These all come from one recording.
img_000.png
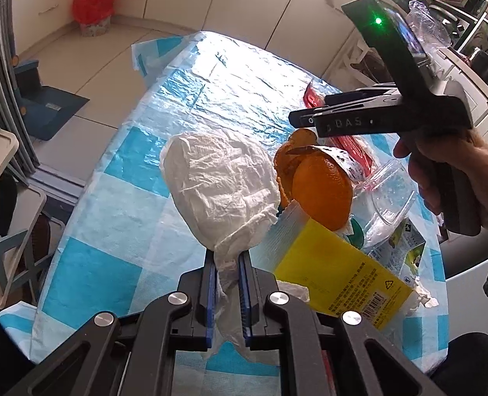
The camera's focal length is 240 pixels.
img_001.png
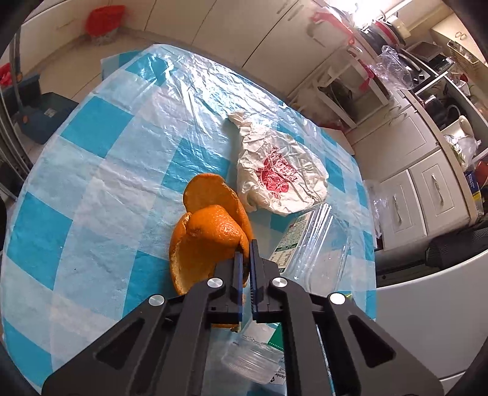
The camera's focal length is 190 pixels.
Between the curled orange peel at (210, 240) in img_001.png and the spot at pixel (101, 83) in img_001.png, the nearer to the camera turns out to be the curled orange peel at (210, 240) in img_001.png.
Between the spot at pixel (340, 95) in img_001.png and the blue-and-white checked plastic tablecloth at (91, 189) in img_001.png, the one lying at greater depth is the spot at pixel (340, 95) in img_001.png.
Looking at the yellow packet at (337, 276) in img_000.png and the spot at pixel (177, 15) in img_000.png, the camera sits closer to the yellow packet at (337, 276) in img_000.png.
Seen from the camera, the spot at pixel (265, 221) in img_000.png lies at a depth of 4.7 inches.
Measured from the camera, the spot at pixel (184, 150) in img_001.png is 6.6 inches away.
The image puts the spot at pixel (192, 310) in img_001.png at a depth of 2.3 inches.
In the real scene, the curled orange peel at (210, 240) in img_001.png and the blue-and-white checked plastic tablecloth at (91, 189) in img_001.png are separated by 4.0 inches, point to point.
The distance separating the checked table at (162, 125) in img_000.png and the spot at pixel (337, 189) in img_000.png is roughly 6.5 inches.
